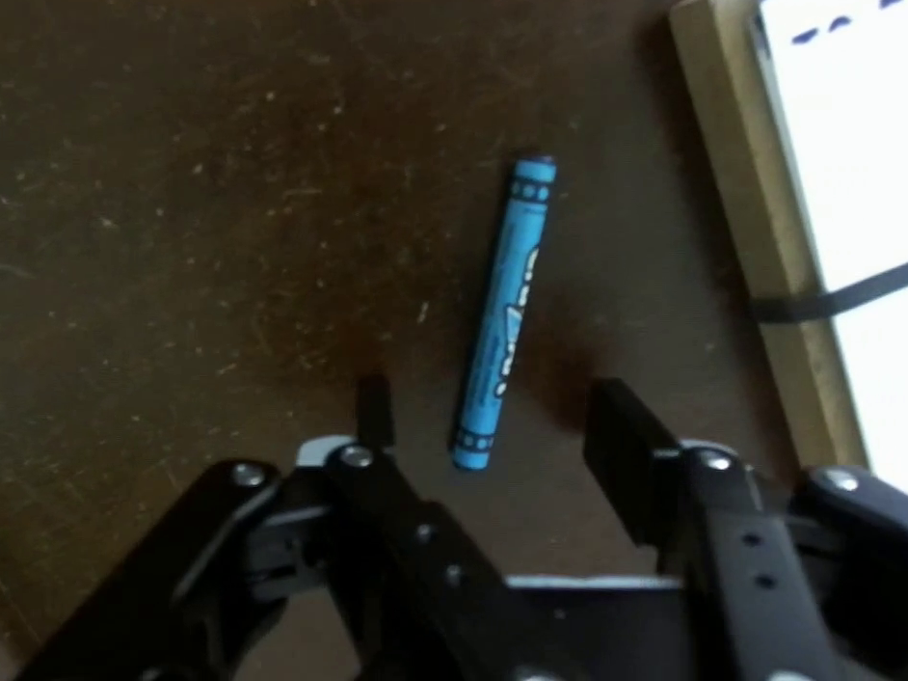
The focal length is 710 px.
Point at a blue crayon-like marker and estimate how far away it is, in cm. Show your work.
Pixel: (503, 313)
Edge pixels: (468, 469), (537, 157)
Span in the image = √((537 - 468)² + (469 - 157)²) = 320 px
Actual span ≈ 7.6 cm
Distance from the camera = focal length × actual span / span in the image = 710 × 7.6 / 320 = 16.9 cm
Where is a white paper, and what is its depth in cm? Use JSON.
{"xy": [883, 169], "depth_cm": 13.9}
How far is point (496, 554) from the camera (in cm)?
18.8
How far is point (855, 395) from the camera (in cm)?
15.3
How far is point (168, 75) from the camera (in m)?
0.150
